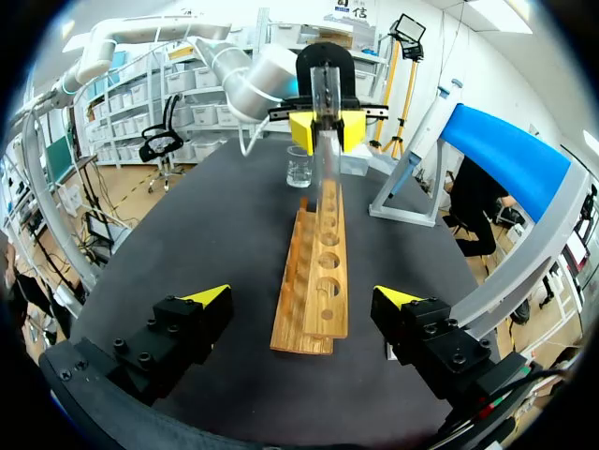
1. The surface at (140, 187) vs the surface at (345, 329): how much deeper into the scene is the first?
1.598 meters
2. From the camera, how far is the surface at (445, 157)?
0.289 meters
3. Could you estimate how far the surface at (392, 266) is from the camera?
0.292 meters
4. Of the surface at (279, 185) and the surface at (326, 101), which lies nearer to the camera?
the surface at (326, 101)
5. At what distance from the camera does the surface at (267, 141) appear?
0.719 meters
